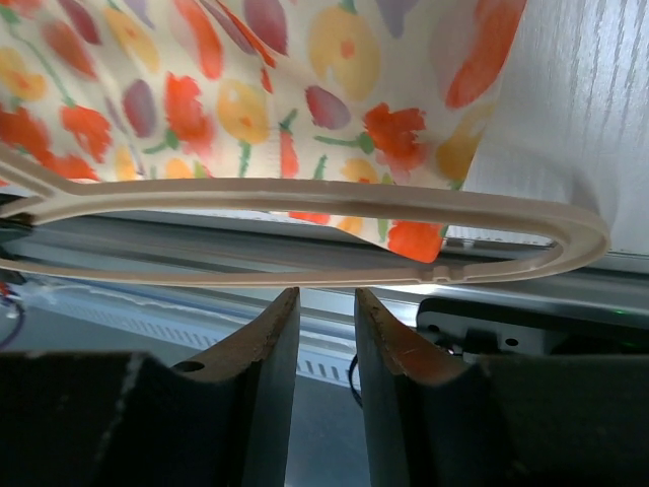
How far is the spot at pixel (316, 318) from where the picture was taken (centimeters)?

I'd estimate 28.6 cm.

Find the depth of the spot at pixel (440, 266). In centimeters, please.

I'd estimate 21.4 cm.

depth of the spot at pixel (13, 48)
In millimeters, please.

Close to 193 mm.

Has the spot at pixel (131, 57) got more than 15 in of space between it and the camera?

no

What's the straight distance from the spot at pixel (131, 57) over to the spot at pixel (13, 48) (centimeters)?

About 6.9 cm apart.

